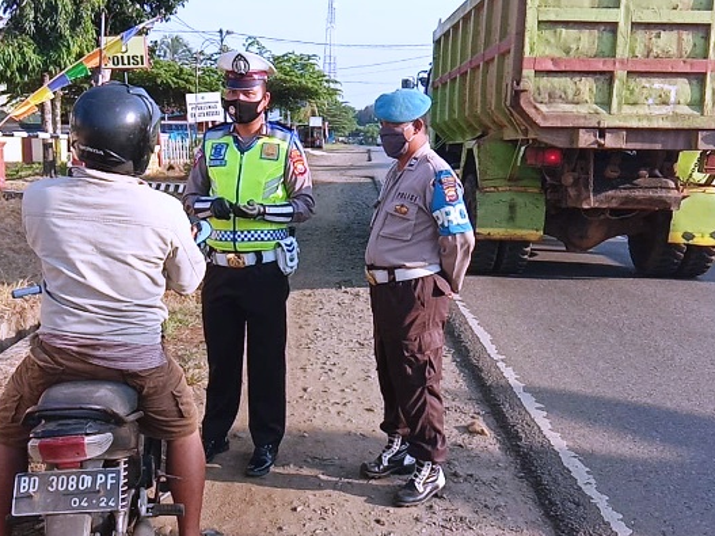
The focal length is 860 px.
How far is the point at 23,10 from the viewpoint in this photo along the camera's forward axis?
64.6 feet

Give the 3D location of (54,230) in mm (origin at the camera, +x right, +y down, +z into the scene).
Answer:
(-949, -119, 2681)

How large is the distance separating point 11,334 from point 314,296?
278 centimetres

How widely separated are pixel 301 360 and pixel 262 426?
2.07 metres

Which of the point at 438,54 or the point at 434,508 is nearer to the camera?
the point at 434,508

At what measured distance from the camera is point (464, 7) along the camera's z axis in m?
10.3

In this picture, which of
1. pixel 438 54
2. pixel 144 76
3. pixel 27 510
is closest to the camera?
pixel 27 510

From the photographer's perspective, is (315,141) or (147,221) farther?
(315,141)

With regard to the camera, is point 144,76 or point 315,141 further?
point 315,141

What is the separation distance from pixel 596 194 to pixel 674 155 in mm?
904

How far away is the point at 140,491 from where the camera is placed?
298 cm

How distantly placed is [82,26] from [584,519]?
1954cm

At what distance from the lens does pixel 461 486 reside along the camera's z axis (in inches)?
158

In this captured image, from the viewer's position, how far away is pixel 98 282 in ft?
8.85

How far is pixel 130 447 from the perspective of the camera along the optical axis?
2.68 metres

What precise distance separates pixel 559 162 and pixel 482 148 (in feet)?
3.61

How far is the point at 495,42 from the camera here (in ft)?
28.3

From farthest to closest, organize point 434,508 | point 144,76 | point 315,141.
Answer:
point 315,141 > point 144,76 > point 434,508

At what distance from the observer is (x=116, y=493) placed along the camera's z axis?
8.26 ft

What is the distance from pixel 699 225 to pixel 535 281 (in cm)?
178

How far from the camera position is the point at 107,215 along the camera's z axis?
2695 millimetres

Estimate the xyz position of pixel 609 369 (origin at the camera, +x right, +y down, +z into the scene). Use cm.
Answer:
(174, 71, 602)

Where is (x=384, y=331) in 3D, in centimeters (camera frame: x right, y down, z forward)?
(12, 28, 382)
